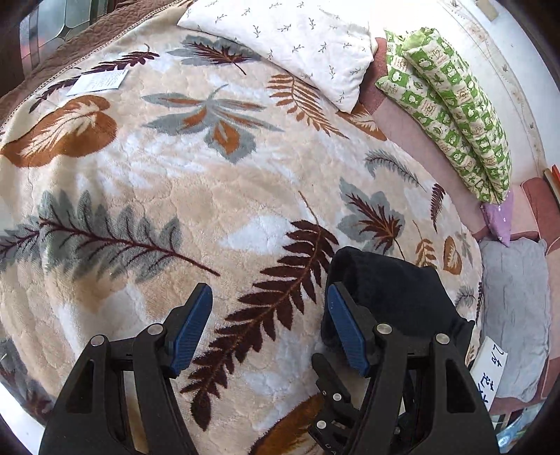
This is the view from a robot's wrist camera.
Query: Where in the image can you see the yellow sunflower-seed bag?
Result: Can't see any yellow sunflower-seed bag
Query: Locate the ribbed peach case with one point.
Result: No ribbed peach case in this image
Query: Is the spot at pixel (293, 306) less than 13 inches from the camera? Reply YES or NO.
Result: YES
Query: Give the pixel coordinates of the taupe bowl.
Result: Not in the image
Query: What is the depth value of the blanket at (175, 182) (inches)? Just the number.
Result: 7
